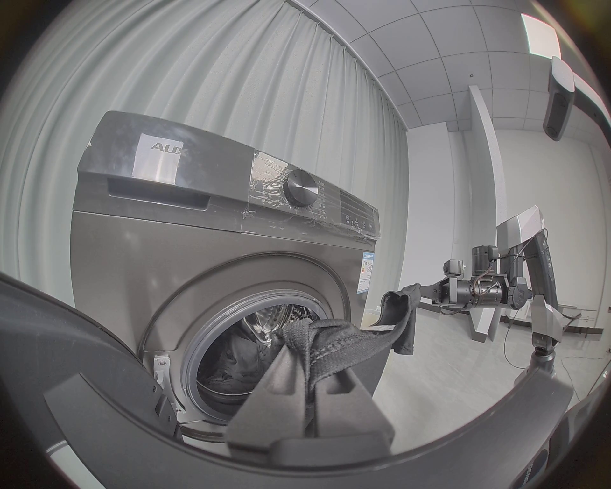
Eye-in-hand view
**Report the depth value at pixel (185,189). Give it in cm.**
~15.2 centimeters

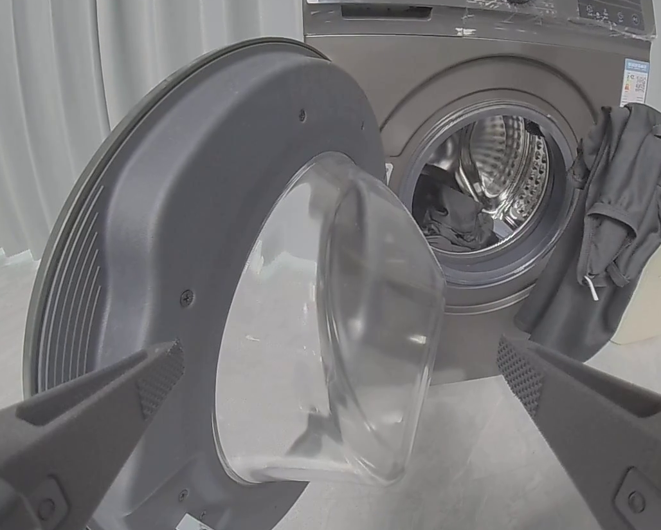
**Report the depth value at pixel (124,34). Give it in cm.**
~72.5 centimeters

